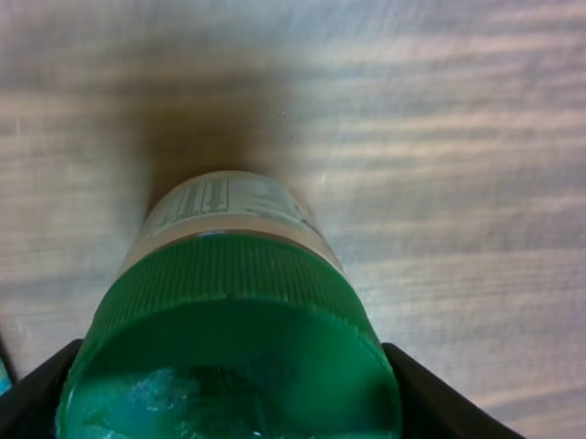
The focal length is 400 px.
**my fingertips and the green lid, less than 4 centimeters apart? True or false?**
True.

